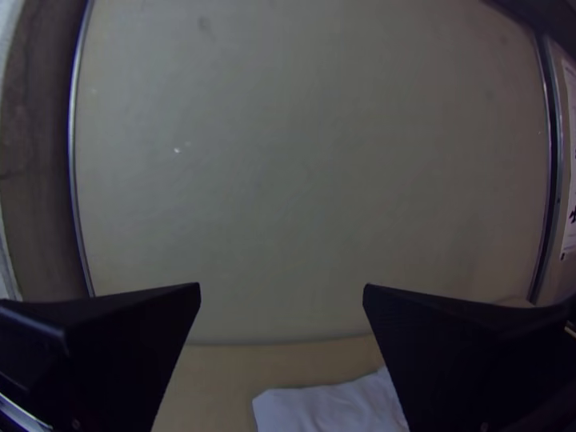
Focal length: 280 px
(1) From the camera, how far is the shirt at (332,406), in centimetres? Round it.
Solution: Its depth is about 43 cm.
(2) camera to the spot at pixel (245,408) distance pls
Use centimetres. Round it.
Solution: Somewhere near 43 cm.
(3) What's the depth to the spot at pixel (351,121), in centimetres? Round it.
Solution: Roughly 58 cm.
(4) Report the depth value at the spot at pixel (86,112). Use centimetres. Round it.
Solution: 48 cm, roughly.
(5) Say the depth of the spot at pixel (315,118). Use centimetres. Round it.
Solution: Looks like 57 cm.
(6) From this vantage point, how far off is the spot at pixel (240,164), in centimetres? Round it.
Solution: Approximately 57 cm.
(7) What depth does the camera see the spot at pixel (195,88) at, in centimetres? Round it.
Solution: The depth is 52 cm.
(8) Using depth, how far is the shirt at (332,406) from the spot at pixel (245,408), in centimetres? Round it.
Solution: The distance is about 17 cm.
